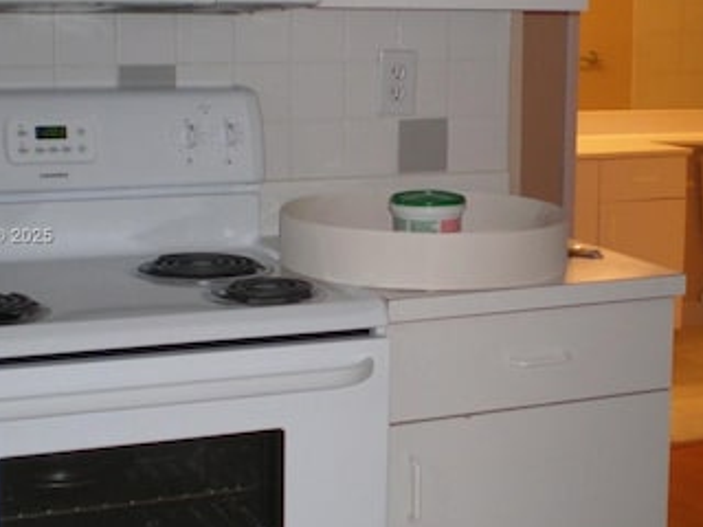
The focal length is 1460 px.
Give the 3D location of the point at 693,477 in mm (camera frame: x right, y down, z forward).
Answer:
(959, 603, 4066)

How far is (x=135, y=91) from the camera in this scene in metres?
2.53

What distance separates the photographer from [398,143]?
273 centimetres

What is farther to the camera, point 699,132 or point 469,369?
point 699,132

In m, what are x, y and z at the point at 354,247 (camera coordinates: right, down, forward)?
(0.01, -0.03, 2.28)

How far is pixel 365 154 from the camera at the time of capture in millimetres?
2703

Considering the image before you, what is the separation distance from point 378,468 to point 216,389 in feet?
0.97

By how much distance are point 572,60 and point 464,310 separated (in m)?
2.17

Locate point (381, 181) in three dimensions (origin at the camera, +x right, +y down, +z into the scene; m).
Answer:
(0.06, -0.15, 2.72)

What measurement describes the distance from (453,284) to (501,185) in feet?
2.06

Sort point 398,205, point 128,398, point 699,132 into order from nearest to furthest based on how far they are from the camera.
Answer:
point 128,398 < point 398,205 < point 699,132

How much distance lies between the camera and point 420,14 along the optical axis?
2.71 m

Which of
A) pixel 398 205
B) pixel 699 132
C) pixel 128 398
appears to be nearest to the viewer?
pixel 128 398

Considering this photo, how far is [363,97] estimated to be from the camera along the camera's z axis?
106 inches

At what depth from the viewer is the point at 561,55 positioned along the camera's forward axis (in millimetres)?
4246

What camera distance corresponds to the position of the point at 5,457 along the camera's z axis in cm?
196

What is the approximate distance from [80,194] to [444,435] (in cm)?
74

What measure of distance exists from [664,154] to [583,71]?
492mm

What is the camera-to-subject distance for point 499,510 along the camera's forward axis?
231 centimetres

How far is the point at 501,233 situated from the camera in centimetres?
225

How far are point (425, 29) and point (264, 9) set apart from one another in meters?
0.34

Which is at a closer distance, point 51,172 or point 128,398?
point 128,398
